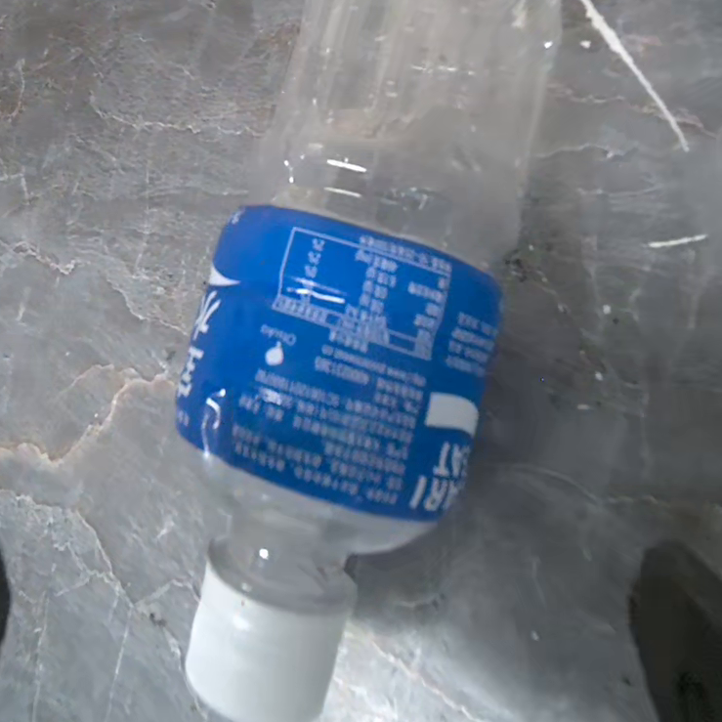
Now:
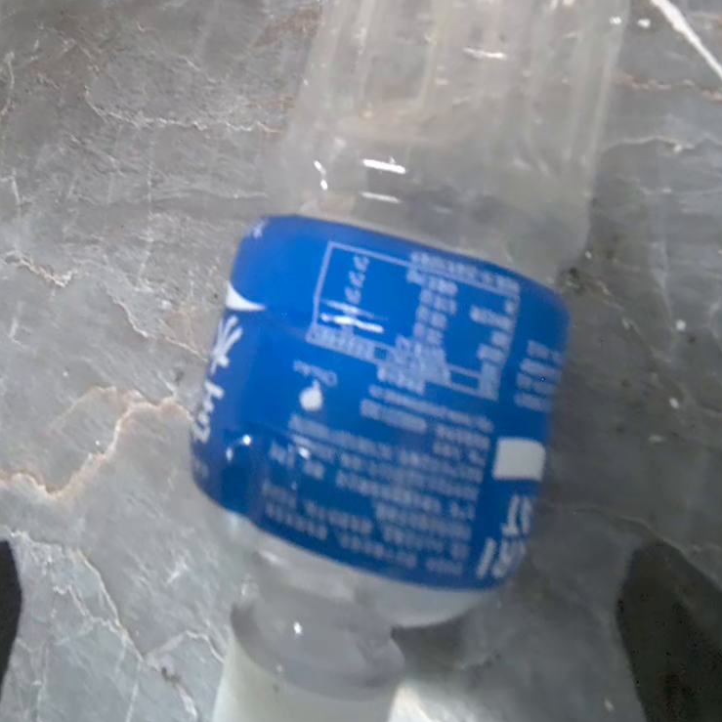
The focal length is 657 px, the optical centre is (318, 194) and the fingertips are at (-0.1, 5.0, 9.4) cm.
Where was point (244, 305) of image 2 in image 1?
[223, 281]
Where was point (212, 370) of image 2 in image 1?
[195, 337]
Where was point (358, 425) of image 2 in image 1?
[312, 378]
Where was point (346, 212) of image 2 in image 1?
[308, 202]
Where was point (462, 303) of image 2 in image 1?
[401, 278]
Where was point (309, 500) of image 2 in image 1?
[270, 439]
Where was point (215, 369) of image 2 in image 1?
[197, 336]
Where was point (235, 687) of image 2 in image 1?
[209, 607]
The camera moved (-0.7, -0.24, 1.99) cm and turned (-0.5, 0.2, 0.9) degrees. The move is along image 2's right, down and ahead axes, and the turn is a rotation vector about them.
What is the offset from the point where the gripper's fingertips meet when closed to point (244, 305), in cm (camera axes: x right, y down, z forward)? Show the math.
In image 1: (223, 281)
Lens distortion: small
With the camera's turn undone = (223, 281) rotated by (0.5, -0.2, -0.9) degrees = (222, 277)
Disparity in y = 277 - 305 = -28 px
Pixels from centre = 277 - 194 = 83 px
Depth = (focal length × move down - pixels from centre × move ahead) / disparity = (657 × (-0.24) - 83 × 1.99) / (-28) = (-157.68 - 165.17) / (-28) = -322.85 / (-28) = 11.5 cm
Right of the camera = (x - centre x) × depth / focal length = (244 - 318) × 11.5 / 657 = -1.3 cm
Down from the camera = (y - centre y) × depth / focal length = (305 - 194) × 11.5 / 657 = 1.9 cm
From the fingertips = (right, down, depth) - fingertips = (-1.3, 1.9, 11.5) - (-0.1, 5.0, 9.4) = (-1.2, -3.1, 2.1) cm
Would the fingertips close on that exact spot? no
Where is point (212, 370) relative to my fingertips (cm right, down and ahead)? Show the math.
In image 1: (195, 337)
Lens distortion: small
With the camera's turn undone = (195, 337) rotated by (0.5, -0.2, -0.9) degrees = (195, 333)
Disparity in y = 333 - 370 = -37 px
Pixels from centre = 333 - 194 = 139 px
Depth = (focal length × move down - pixels from centre × move ahead) / disparity = (657 × (-0.24) - 139 × 1.99) / (-37) = (-157.68 - 276.61) / (-37) = -434.29 / (-37) = 11.7 cm
Right of the camera ≈ -1.9 cm
Down from the camera ≈ 3.0 cm
From the fingertips = (right, down, depth) - fingertips = (-1.9, 3.0, 11.7) - (-0.1, 5.0, 9.4) = (-1.8, -2.0, 2.3) cm
Would the fingertips close on that exact spot? no
